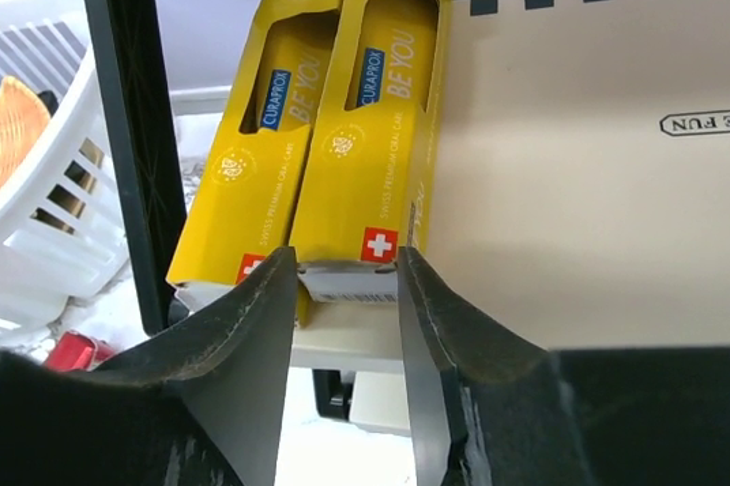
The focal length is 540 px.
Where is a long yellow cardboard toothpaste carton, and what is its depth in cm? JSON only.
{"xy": [368, 180], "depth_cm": 16.5}
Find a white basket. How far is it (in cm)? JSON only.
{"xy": [4, 274], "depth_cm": 41.4}
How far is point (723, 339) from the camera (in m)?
0.147
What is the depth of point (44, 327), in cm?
50.5
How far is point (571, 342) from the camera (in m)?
0.157
